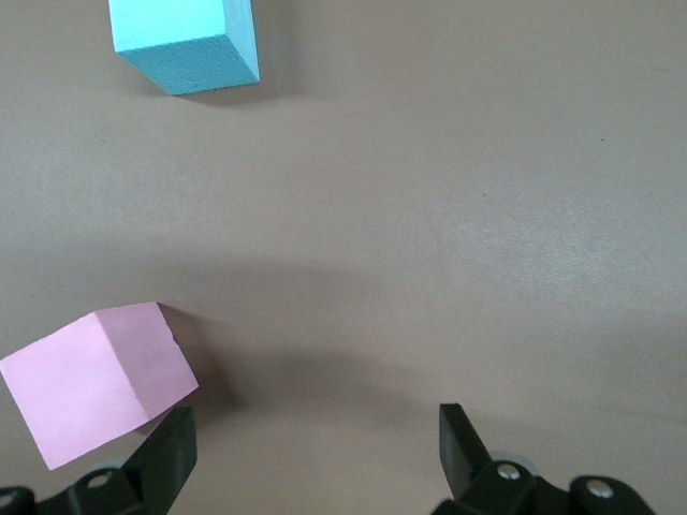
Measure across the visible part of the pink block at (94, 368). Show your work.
Real size ~ 6.1 cm
Endpoints: (71, 323), (126, 432)
Size in pixels = sqrt((126 - 71)**2 + (432 - 323)**2) = 122 px
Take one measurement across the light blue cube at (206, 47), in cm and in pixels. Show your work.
Real size ~ 7.7 cm
Endpoints: (115, 47), (256, 47)
Size in pixels = 256 - 115 = 141 px
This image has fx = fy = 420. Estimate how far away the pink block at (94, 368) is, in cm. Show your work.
Depth = focal length * real size / size in pixels = 420 * 6.1 / 122 = 21.0 cm
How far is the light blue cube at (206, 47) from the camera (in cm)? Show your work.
Depth = focal length * real size / size in pixels = 420 * 7.7 / 141 = 22.9 cm
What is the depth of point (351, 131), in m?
0.26
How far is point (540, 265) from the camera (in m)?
0.25
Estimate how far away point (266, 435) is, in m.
0.26
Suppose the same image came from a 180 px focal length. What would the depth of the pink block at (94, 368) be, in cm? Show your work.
Depth = focal length * real size / size in pixels = 180 * 6.1 / 122 = 9.0 cm
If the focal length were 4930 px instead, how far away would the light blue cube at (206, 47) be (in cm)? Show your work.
Depth = focal length * real size / size in pixels = 4930 * 7.7 / 141 = 269.2 cm
